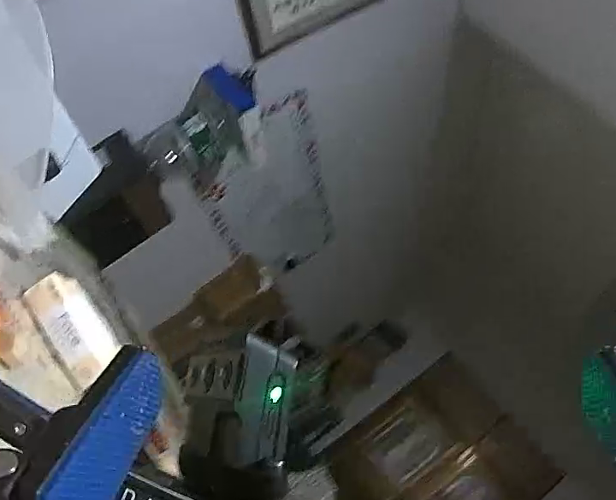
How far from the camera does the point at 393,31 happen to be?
243.0 cm

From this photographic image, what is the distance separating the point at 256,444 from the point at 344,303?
4.682 m

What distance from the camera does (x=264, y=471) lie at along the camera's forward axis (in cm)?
20.6

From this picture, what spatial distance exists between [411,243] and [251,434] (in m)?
4.672

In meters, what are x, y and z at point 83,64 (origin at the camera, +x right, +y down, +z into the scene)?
(-0.770, -0.596, 1.570)

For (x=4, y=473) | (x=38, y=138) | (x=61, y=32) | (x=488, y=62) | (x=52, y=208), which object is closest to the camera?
(x=4, y=473)

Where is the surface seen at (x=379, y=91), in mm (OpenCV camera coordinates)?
(379, -859, 2732)

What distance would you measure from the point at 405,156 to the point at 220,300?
5.164 feet

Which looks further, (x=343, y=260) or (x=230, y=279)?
(x=343, y=260)

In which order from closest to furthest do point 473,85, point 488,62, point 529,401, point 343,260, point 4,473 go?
point 4,473 < point 488,62 < point 473,85 < point 343,260 < point 529,401

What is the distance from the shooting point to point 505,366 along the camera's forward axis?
192.73 inches

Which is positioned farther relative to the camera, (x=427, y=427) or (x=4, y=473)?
(x=427, y=427)

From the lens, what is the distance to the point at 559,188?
2860mm

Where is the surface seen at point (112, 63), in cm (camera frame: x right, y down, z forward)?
(-68.9, -62.0, 164.2)

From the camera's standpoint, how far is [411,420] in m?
5.157

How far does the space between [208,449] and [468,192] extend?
380.7 centimetres

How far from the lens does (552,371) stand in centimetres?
441.7

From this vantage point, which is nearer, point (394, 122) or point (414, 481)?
point (394, 122)

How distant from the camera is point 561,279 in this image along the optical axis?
135.23 inches

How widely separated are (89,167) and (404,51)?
1927 mm

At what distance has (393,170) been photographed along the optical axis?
355.6cm

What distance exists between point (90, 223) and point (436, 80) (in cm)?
220.9

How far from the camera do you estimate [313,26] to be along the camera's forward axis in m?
2.100
